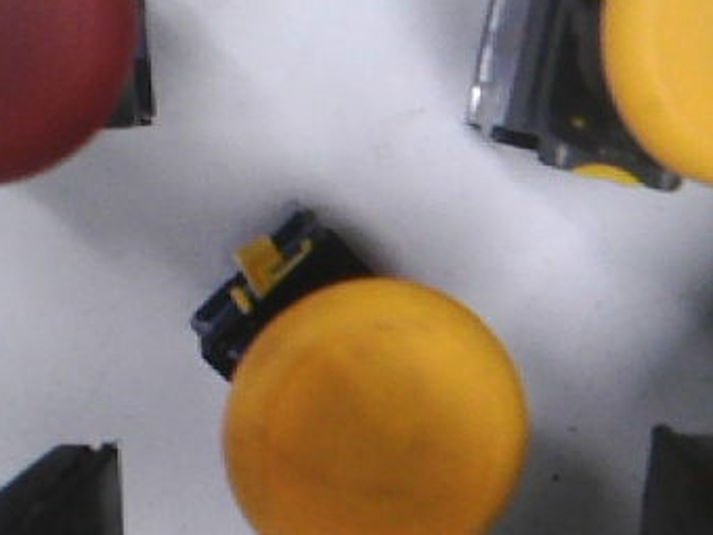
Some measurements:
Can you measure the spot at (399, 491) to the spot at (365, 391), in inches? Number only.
0.5
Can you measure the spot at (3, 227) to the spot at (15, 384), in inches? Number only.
1.1
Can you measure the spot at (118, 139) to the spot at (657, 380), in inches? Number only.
4.6
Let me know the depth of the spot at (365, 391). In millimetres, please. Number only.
124
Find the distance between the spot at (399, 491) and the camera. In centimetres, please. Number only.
12.6
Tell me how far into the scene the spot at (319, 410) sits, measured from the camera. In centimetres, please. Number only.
12.4
